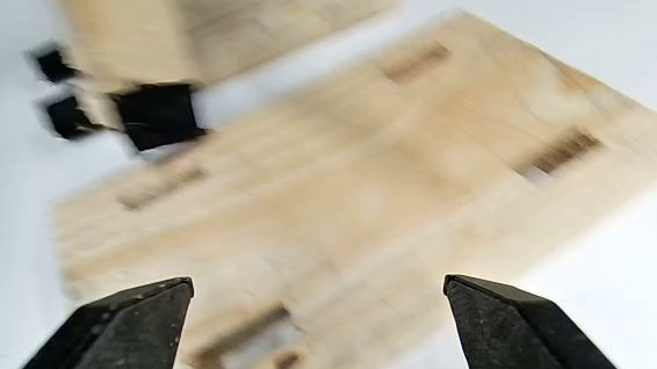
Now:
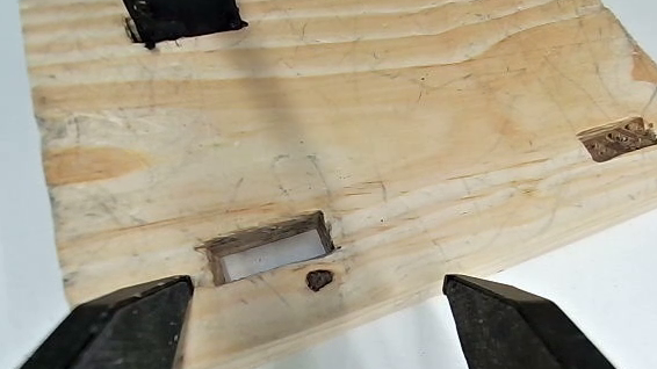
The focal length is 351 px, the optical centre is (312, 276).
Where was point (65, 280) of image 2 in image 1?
out of view
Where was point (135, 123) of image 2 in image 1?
hidden
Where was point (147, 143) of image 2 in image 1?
hidden
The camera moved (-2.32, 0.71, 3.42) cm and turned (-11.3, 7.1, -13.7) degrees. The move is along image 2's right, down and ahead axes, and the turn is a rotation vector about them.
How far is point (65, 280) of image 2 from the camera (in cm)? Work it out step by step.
In image 1: out of view, so can't triangulate
Depth by eye ≈ 10.5 cm
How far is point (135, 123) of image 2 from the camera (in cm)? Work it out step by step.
In image 1: hidden, so can't triangulate
Depth by eye ≈ 11.9 cm
